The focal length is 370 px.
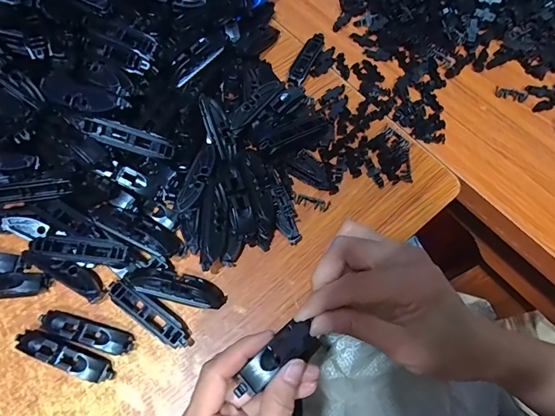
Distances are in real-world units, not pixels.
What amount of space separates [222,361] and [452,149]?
0.322m

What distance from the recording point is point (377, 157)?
38.6cm

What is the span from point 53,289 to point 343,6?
0.460 m

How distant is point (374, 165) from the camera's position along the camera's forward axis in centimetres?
38.0

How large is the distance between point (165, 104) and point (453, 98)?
31.7 cm

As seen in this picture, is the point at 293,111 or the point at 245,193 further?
the point at 293,111

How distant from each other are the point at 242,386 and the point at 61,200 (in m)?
0.230

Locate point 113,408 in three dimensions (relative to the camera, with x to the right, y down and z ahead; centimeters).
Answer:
(-12.7, 15.5, 28.9)

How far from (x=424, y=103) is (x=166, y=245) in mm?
313

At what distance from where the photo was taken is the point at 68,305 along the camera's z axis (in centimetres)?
32.2

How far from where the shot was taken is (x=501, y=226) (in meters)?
0.378

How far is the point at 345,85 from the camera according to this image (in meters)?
0.431

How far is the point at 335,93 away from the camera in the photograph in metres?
0.411

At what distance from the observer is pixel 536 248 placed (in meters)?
0.362

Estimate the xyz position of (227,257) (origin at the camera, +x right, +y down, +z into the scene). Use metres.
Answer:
(-0.044, 0.043, 0.326)

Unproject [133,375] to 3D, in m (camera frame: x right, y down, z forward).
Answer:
(-0.115, 0.134, 0.300)

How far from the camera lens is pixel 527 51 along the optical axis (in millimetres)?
448

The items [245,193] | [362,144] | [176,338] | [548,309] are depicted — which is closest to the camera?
[176,338]

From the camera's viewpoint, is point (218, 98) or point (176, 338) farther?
point (218, 98)

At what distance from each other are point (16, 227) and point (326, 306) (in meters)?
0.270

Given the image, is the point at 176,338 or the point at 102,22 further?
the point at 102,22

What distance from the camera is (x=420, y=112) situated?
41.2cm

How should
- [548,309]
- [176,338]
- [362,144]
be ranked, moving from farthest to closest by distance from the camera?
[548,309] → [362,144] → [176,338]
